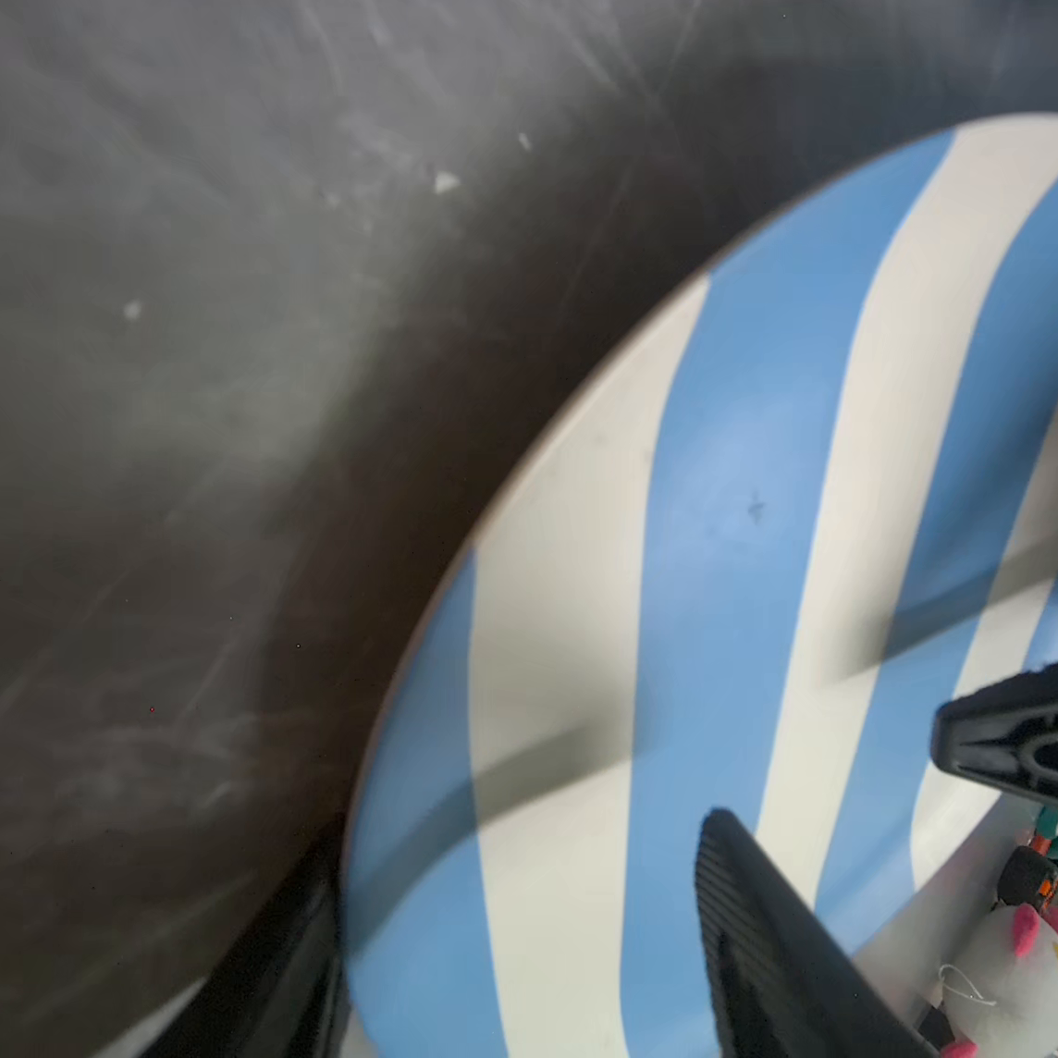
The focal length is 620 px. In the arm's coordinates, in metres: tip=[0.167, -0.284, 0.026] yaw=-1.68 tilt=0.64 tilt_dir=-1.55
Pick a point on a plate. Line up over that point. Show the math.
Plate: pixel (725, 524)
Going straight down, the gripper lands at: (520, 844)
Offset right in the picture ≈ 0.035 m
Offset up in the picture ≈ 0.043 m
Picture right, in the arm's axes = (cos(yaw), sin(yaw)) = (cos(-1.68), sin(-1.68)) = (-0.109, -0.994)
Picture up, in the arm's axes = (-sin(yaw), cos(yaw)) = (0.994, -0.109)
Move = offset right × picture right + offset up × picture up = 0.035 × (-0.109, -0.994) + 0.043 × (0.994, -0.109) = (0.039, -0.039) m
Target = tip + move = (0.167, -0.284) + (0.039, -0.039) = (0.206, -0.323) m
Distance to move = √(0.039² + (-0.039)²) = 0.055 m
Lined up already (within 0.02 m)? 0.055 ≥ 0.02, so no
